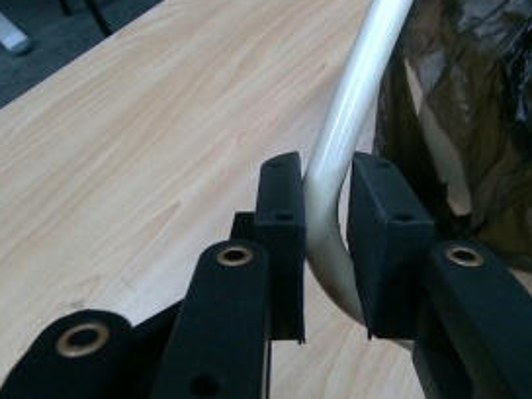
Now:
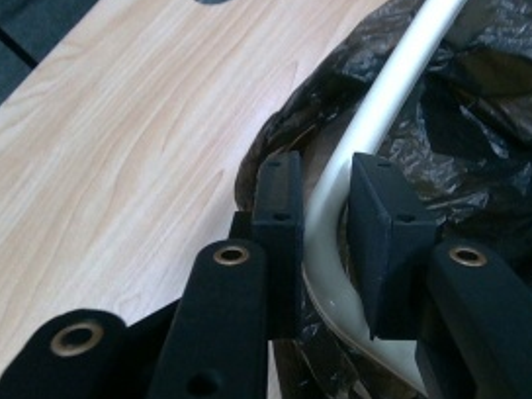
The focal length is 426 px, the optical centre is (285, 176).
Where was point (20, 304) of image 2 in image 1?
[160, 126]
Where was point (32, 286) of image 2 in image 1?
[170, 117]
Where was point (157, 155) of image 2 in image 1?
[275, 50]
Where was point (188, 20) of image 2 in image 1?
out of view
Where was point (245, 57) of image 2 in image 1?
out of view
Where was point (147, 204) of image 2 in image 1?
[265, 78]
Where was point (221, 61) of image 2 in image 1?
[330, 0]
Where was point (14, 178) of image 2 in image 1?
[162, 51]
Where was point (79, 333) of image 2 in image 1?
on the gripper
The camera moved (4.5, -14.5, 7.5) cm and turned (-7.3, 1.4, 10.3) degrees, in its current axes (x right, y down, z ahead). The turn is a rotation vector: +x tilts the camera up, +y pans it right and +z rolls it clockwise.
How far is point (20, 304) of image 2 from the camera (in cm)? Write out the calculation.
Match in image 1: (160, 126)
Lens distortion: small
Without the rotation = (160, 126) rotated by (7.3, -1.4, -10.3) degrees = (134, 95)
Parallax in y = 95 − 304 = -209 px
Pixels from centre = 95 − 176 = -81 px
Depth = (focal length × move down − pixels from centre × move ahead) ÷ parallax = (426 × (-14.5) − (-81) × 7.5) ÷ (-209) = (-6177 − (-607.5)) ÷ (-209) = -5569.5 ÷ (-209) = 26.6 cm
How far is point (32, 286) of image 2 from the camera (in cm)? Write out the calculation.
Match in image 1: (170, 117)
Lens distortion: small
Without the rotation = (170, 117) rotated by (7.3, -1.4, -10.3) degrees = (142, 83)
Parallax in y = 83 − 286 = -203 px
Pixels from centre = 83 − 176 = -93 px
Depth = (focal length × move down − pixels from centre × move ahead) ÷ parallax = (426 × (-14.5) − (-93) × 7.5) ÷ (-203) = (-6177 − (-697.5)) ÷ (-203) = -5479.5 ÷ (-203) = 27.0 cm
